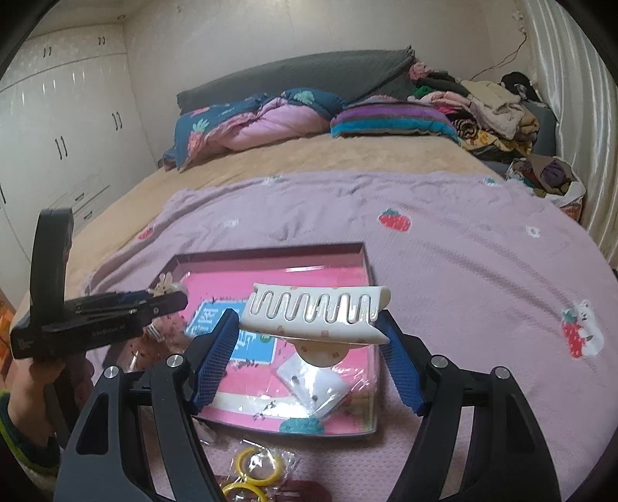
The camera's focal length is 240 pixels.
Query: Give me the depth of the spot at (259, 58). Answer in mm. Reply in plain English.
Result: From the viewpoint of this photo, the spot at (259, 58) is 1575 millimetres away.
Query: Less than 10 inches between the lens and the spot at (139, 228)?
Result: No.
